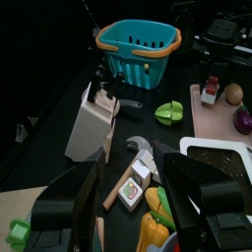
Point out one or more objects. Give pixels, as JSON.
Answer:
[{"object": "blue basket", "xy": [137, 44]}, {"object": "knife block", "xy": [88, 123]}]

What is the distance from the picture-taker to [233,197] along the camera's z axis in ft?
0.197

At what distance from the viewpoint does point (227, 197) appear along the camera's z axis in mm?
60

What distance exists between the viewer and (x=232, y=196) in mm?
60
